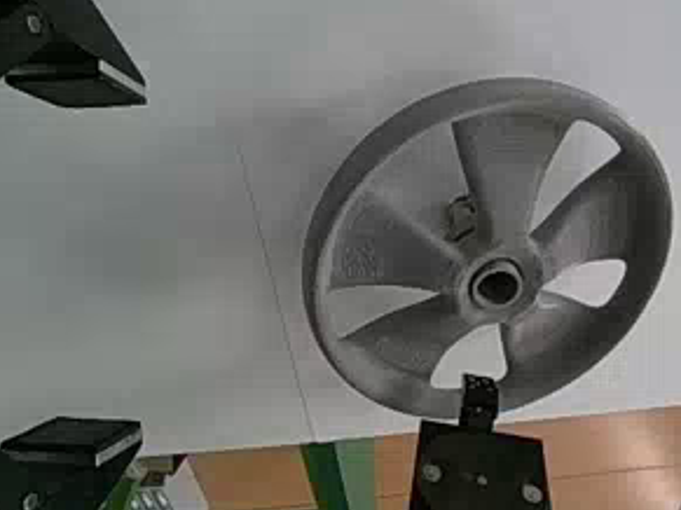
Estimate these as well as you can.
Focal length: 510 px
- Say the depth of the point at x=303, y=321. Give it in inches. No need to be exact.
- In this image, the depth of the point at x=303, y=321 is roughly 21 inches.
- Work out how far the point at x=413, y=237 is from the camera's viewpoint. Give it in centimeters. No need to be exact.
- From the viewpoint of this photo, the point at x=413, y=237 is 37 centimeters away.
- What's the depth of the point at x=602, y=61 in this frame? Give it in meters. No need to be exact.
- The depth of the point at x=602, y=61 is 0.40 meters.
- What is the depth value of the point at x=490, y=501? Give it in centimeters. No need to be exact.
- The camera sees the point at x=490, y=501 at a depth of 30 centimeters.
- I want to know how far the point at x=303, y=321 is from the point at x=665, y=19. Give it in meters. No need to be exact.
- As the crow flies, the point at x=303, y=321 to the point at x=665, y=19 is 0.42 meters.
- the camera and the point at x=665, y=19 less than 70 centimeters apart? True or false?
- true
